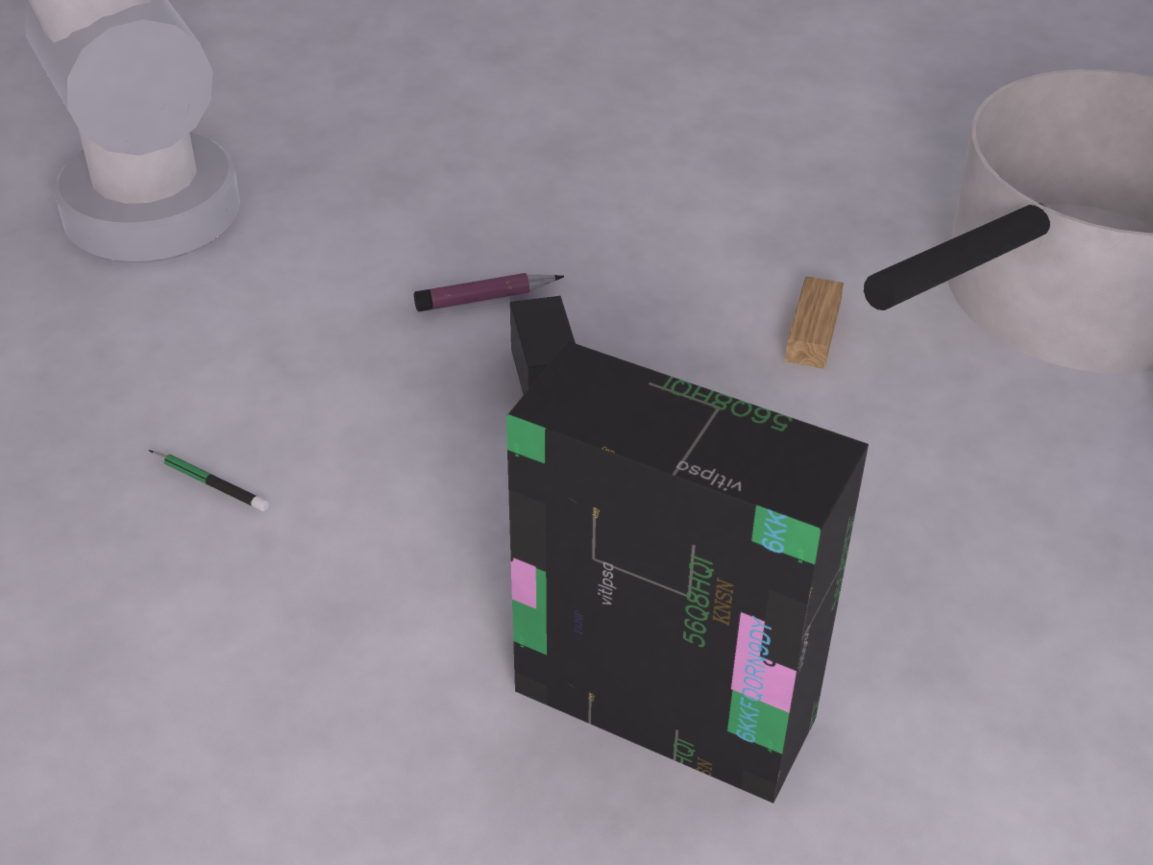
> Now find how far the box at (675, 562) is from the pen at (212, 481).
360 millimetres
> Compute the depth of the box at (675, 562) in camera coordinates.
699 millimetres
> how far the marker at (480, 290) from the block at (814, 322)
231 millimetres
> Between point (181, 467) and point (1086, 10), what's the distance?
928 millimetres
